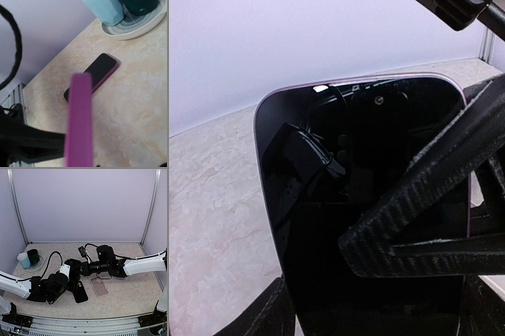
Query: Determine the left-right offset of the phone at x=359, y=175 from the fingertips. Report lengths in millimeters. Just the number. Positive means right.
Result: -6
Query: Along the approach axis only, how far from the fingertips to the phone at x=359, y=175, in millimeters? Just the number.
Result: 7
